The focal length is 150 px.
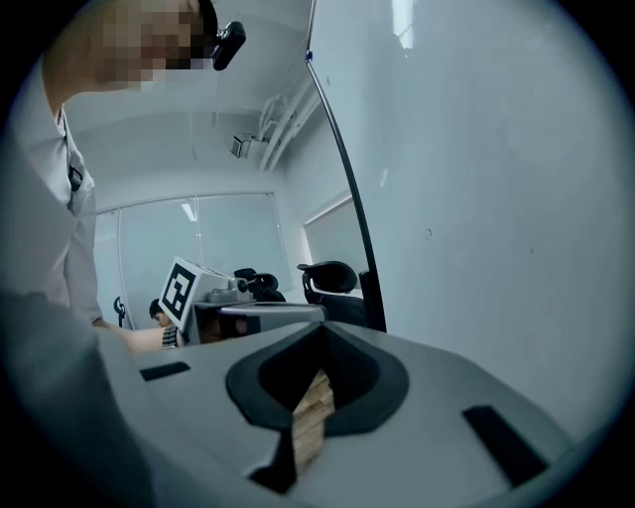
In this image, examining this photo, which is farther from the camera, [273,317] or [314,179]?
[314,179]

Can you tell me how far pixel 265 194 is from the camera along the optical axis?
86.06 inches

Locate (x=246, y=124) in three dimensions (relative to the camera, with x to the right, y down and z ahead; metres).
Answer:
(-1.274, -2.201, 1.992)

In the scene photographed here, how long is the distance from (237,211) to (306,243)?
1.165 meters

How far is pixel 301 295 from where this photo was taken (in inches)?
91.80

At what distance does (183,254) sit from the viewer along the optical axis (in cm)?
150.9

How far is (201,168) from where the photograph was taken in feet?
5.544

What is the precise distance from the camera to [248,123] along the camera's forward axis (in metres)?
2.007

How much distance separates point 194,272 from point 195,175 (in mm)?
2487

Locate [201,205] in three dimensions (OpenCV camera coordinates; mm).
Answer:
(-1603, -612, 1686)

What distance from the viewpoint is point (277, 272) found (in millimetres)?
2166

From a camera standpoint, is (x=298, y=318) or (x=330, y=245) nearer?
(x=298, y=318)

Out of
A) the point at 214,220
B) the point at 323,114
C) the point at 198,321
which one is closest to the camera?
the point at 198,321

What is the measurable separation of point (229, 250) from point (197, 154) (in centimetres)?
159.0

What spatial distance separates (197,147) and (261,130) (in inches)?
41.86

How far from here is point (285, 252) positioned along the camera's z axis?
2267 millimetres

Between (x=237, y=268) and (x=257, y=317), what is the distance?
2.033 metres

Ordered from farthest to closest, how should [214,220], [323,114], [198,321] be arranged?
[214,220] → [323,114] → [198,321]

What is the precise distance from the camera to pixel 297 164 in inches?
80.78

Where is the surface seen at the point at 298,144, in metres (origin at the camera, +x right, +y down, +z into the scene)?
(-0.320, -1.584, 1.942)

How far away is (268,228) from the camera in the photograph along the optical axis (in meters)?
2.169

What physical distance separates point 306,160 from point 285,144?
36.3 cm

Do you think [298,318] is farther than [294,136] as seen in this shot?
No
